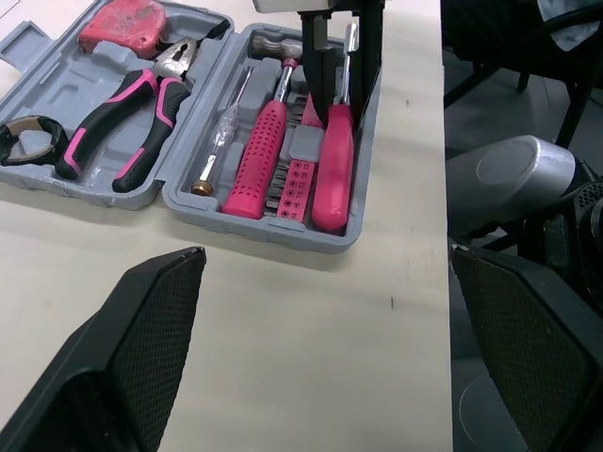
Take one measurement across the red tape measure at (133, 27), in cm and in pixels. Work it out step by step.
Real span ≈ 5.9 cm
Edges: (89, 22), (165, 31)
Span in the image = √((165 − 89)² + (31 − 22)²) = 77 px
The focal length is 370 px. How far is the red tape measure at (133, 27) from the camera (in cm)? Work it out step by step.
Distance = focal length × real span ÷ span in the image = 370 × 5.9 ÷ 77 = 28.4 cm
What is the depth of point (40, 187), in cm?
22.2
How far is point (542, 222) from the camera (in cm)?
30.7
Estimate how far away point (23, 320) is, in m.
0.192
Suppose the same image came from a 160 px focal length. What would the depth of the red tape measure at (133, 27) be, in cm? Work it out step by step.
Distance = focal length × real span ÷ span in the image = 160 × 5.9 ÷ 77 = 12.3 cm
